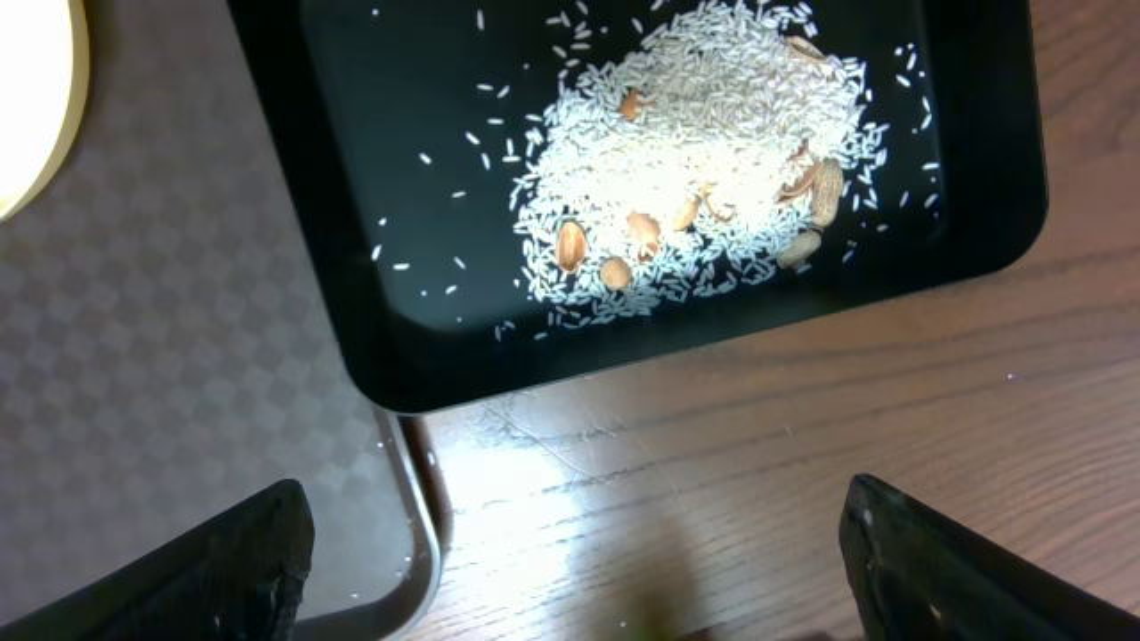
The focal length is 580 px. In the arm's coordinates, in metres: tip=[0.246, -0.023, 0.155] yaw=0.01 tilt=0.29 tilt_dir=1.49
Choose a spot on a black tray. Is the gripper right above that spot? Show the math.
Black tray: pixel (369, 68)
Where the gripper would land: (556, 352)
Offset right in the image ≈ -0.077 m
Offset up in the image ≈ 0.117 m
Image right, in the arm's axes = (cos(yaw), sin(yaw)) = (cos(0.01), sin(0.01)) = (1.000, 0.010)
Image up, in the arm's axes = (-sin(yaw), cos(yaw)) = (-0.010, 1.000)
Move = offset right × image right + offset up × image up = -0.077 × (1.000, 0.010) + 0.117 × (-0.010, 1.000) = (-0.078, 0.116) m
Target = tip + move = (0.246, -0.023) + (-0.078, 0.116) = (0.168, 0.093) m
Distance to move = √((-0.078)² + 0.116²) = 0.140 m
Lined up (within 0.02 m)? 0.140 ≥ 0.02, so no
